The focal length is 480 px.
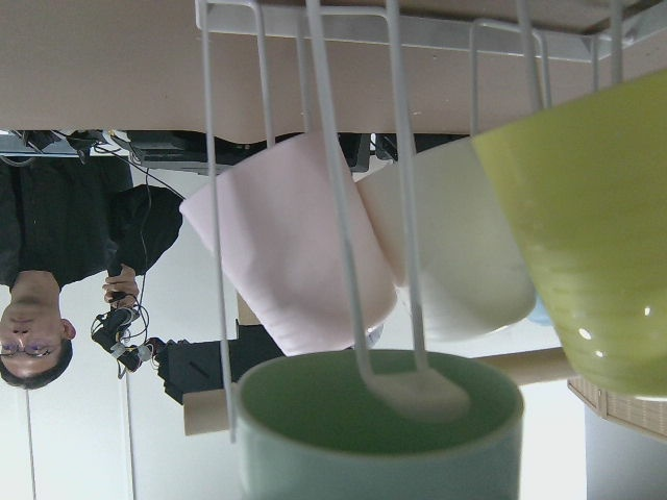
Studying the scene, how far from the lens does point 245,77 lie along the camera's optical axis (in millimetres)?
330

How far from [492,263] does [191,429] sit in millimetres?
134

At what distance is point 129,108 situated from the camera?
0.39 metres

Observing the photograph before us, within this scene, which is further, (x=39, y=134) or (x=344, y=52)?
(x=39, y=134)

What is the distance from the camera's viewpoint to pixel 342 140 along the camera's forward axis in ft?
1.77

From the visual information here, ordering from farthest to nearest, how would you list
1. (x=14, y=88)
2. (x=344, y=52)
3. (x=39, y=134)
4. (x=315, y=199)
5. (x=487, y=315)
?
(x=39, y=134)
(x=14, y=88)
(x=344, y=52)
(x=487, y=315)
(x=315, y=199)

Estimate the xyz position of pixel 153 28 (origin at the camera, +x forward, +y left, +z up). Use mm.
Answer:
(252, 94, 117)

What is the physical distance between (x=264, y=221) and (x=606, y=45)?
0.23 m

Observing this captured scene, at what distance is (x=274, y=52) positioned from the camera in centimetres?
29.0

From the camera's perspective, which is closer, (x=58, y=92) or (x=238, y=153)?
(x=58, y=92)

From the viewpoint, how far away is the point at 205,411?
0.497 ft

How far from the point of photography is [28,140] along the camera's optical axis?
2.157ft

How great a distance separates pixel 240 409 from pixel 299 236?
0.252ft

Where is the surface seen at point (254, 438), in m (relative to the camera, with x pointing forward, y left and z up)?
(0.111, 0.018, -0.042)

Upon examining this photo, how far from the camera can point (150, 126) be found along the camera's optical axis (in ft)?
1.47

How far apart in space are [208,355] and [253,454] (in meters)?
1.00

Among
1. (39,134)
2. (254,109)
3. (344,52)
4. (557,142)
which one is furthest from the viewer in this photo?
(39,134)

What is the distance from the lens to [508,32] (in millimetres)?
262

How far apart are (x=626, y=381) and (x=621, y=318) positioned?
22 millimetres

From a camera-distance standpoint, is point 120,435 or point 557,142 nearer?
point 557,142

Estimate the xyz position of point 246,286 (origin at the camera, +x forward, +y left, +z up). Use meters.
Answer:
(0.193, 0.035, -0.014)

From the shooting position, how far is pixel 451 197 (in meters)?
0.20
